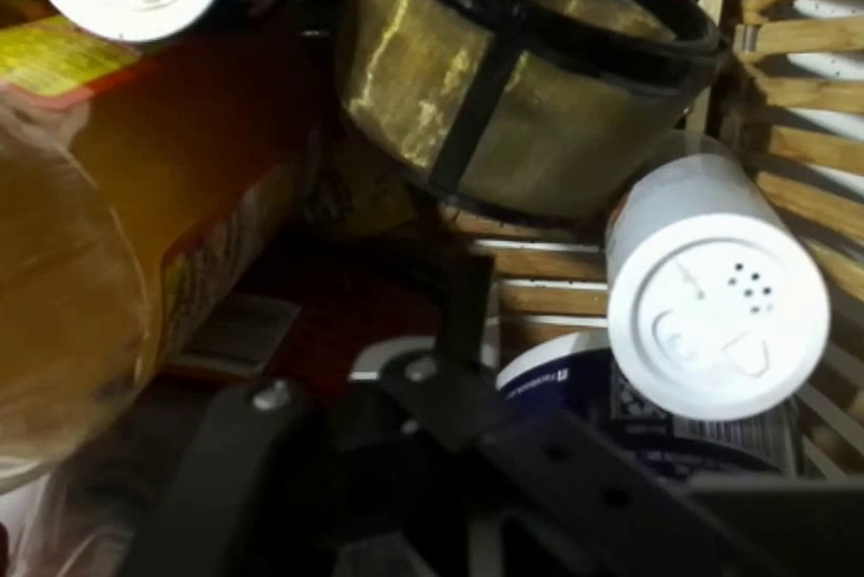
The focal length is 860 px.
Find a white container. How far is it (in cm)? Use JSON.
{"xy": [717, 282], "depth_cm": 16.2}
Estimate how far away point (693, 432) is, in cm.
19.0
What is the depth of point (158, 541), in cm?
8.5
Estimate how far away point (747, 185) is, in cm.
19.6
